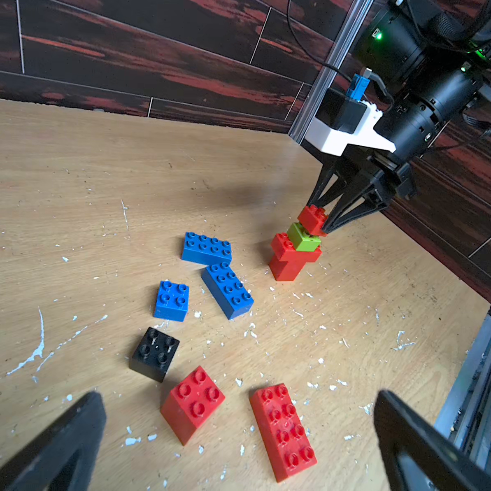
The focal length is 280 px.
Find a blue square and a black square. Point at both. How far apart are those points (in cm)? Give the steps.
Blue square: at (172, 292), depth ≈ 28.5 cm
Black square: at (150, 361), depth ≈ 23.1 cm
Offset across the image ≈ 4.6 cm
Depth offset = 28.5 - 23.1 = 5.4 cm
Total distance = √(offset across the image² + depth offset²) = √(4.6² + 5.4²) = 7.1 cm
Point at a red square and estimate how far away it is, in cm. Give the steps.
Pixel: (194, 399)
Edge pixels: (169, 425), (215, 385)
Size in the image = √((215 - 169)² + (425 - 385)²) = 61 px
True size ≈ 4.7 cm
Depth = focal length × true size / size in the image = 280 × 4.7 / 61 = 21.6 cm
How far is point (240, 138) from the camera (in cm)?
72.1
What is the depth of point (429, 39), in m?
0.269
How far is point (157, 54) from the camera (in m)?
0.543
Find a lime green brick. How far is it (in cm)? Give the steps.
Pixel: (306, 243)
Edge pixels: (288, 229), (315, 249)
Size in the image = √((315 - 288)² + (249 - 229)²) = 34 px
True size ≈ 4.3 cm
Depth = focal length × true size / size in the image = 280 × 4.3 / 34 = 35.4 cm
